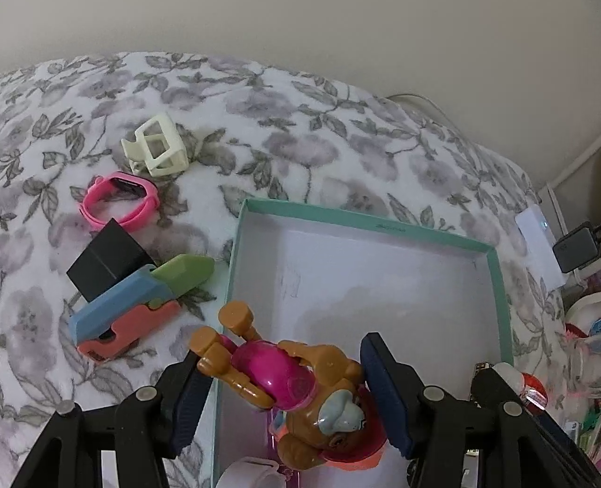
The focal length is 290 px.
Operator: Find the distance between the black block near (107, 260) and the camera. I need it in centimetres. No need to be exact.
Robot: 15 cm
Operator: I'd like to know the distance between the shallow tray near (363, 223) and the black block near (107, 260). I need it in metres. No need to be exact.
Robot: 0.18 m
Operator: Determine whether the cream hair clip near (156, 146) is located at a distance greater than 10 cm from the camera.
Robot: yes
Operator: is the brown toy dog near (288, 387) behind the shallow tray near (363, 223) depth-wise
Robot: no
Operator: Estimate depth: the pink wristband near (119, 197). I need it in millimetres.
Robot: 200 mm
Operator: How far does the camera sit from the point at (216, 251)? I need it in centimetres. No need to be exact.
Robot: 20 cm
